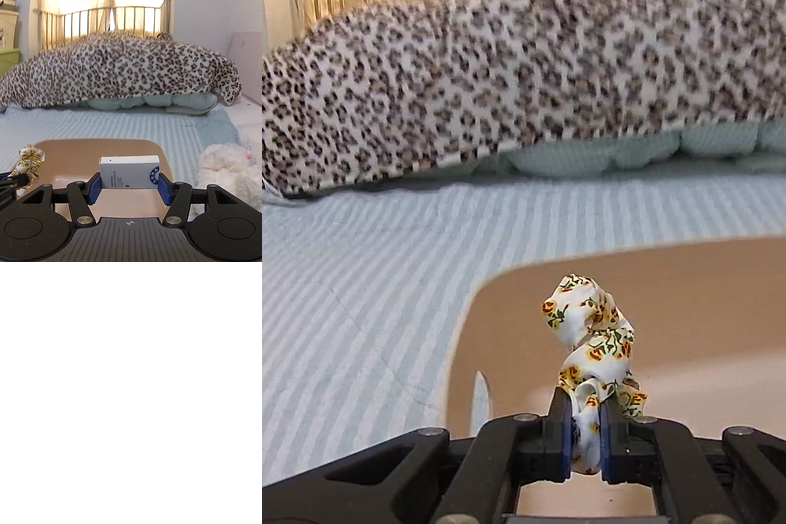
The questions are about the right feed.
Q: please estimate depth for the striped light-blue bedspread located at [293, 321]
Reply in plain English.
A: It's about 0.44 m away.
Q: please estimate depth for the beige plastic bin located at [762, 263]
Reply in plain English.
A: It's about 0.28 m away.
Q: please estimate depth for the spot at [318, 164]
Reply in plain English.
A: It's about 0.72 m away.
